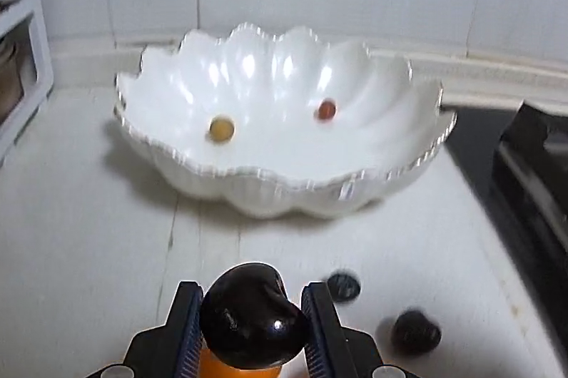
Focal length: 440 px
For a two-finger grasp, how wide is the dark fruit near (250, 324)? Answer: 24 mm.
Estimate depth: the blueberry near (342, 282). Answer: 265 mm.
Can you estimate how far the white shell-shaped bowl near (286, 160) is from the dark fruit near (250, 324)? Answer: 282 mm.
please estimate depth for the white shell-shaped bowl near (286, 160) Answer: 378 mm.
